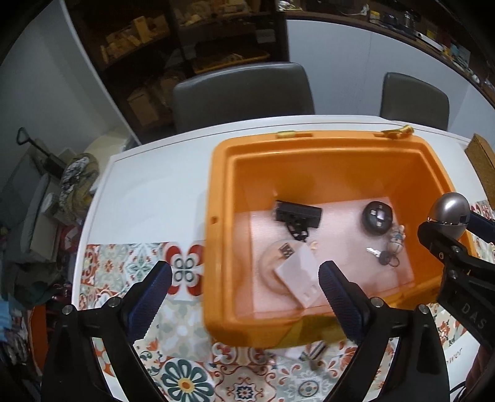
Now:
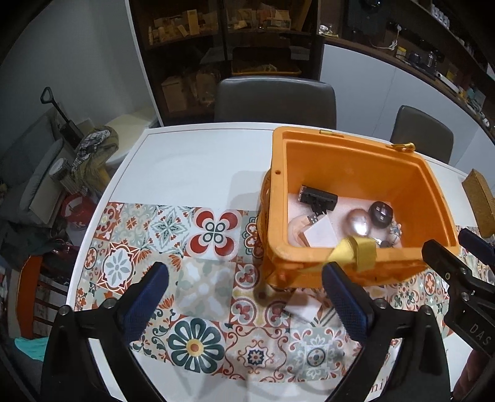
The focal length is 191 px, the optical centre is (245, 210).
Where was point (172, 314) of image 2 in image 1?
[160, 356]
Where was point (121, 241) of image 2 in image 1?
[103, 286]
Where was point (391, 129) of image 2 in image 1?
[379, 100]
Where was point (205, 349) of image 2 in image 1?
[195, 387]
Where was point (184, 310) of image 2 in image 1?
[169, 352]
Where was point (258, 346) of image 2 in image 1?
[245, 383]
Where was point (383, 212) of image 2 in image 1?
[380, 217]
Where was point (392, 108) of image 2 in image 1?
[375, 77]
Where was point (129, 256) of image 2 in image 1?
hidden
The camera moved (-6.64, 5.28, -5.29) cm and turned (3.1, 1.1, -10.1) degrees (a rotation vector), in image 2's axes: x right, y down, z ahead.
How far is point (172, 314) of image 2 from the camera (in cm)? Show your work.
Match in image 1: (160, 356)
Lens distortion: too large to triangulate
Depth ~ 25.5 cm
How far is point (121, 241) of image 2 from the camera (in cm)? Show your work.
Match in image 1: (103, 286)
Lens distortion: too large to triangulate
Depth ~ 32.5 cm
